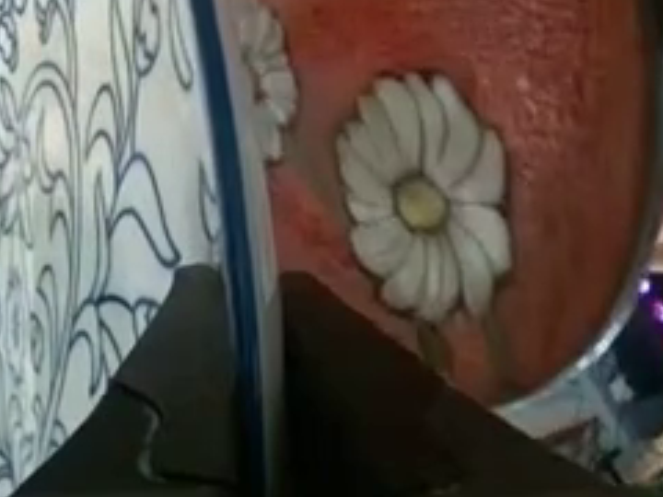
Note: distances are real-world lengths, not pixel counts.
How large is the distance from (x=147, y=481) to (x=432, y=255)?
146mm

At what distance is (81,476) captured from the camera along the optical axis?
61 mm

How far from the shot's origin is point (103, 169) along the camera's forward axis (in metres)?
0.137

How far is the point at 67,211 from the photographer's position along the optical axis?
147mm

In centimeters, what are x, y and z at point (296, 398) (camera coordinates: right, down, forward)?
(-0.3, 1.4, 8.4)

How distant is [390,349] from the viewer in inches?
3.37

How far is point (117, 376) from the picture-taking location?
3.08 inches

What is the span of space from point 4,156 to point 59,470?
11.6 centimetres

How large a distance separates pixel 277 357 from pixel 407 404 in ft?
0.055

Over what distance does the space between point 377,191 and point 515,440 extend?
0.143 metres

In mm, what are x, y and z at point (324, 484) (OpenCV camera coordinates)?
(-1, 19, 78)

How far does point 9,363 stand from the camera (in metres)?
0.169

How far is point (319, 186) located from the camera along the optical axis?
0.224m

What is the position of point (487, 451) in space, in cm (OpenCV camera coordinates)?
(1.1, 1.4, 6.9)

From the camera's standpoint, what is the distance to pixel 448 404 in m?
0.076

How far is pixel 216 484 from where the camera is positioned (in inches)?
2.43
